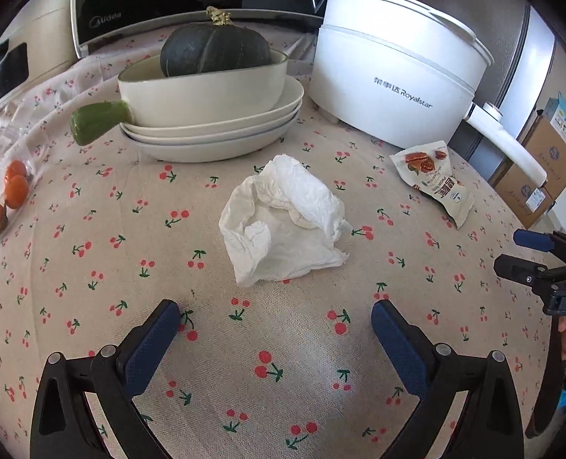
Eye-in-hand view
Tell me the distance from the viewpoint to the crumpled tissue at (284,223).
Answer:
about 13.8 cm
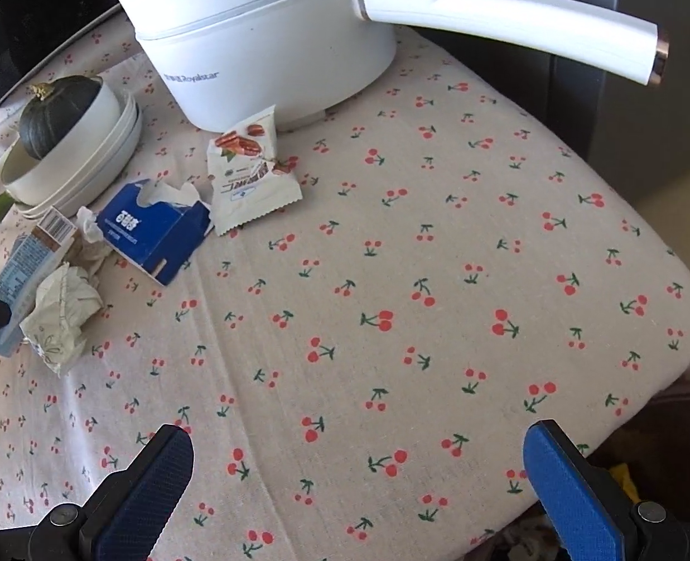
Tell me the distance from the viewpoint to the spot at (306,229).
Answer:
about 25.5 cm
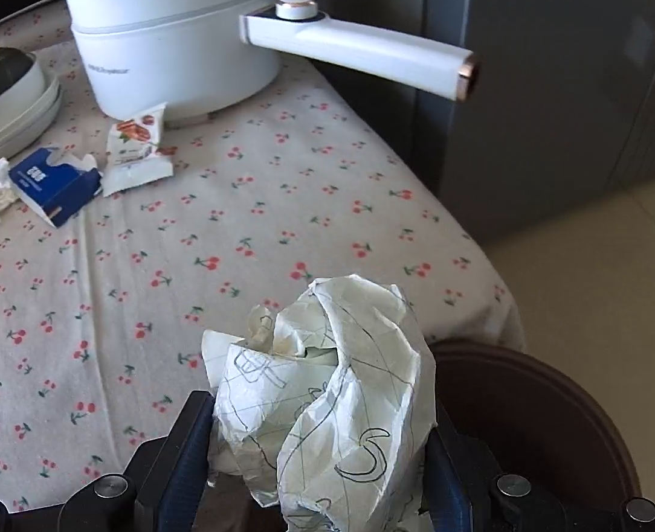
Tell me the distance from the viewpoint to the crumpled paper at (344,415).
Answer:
about 8.8 cm
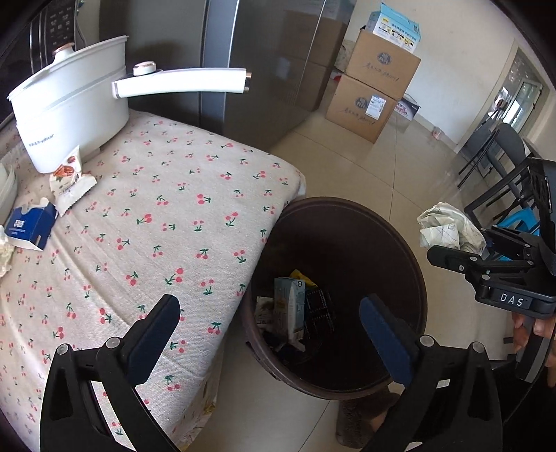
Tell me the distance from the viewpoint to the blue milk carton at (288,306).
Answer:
about 39.6 cm
